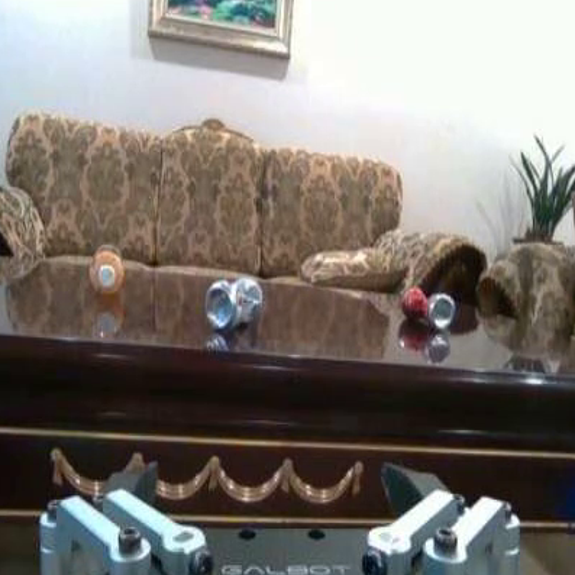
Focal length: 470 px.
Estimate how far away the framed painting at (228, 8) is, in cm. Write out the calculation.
True span ≈ 78.0 cm
Edge pixels: (150, 4), (292, 12)
Span in the image = √((292 - 150)² + (12 - 4)²) = 142 px
Depth = focal length · true span / span in the image = 470 · 78.0 / 142 = 258.2 cm
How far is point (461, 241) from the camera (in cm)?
187.6
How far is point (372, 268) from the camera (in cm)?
201.8
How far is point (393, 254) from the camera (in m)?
2.13
